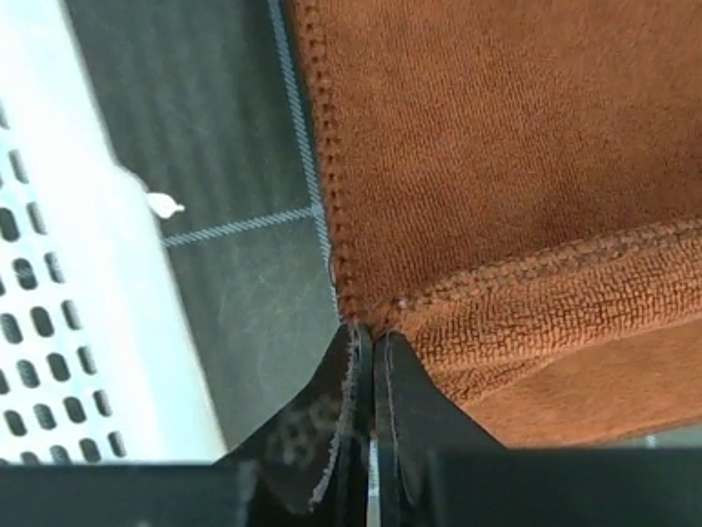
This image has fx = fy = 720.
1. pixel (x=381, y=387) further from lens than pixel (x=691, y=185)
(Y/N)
N
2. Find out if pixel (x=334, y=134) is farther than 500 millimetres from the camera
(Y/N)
N
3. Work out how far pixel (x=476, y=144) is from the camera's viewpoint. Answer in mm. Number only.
205
